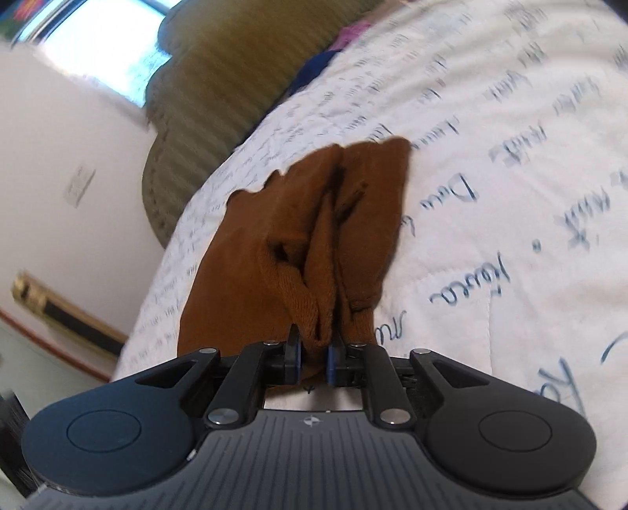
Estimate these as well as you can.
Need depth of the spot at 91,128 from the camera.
91.3 cm
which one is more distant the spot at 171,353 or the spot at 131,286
the spot at 131,286
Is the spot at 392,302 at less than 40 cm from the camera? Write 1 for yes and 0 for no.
1
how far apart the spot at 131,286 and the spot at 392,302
128.6 cm
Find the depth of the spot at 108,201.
101.7 cm
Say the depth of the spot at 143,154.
105.9 cm
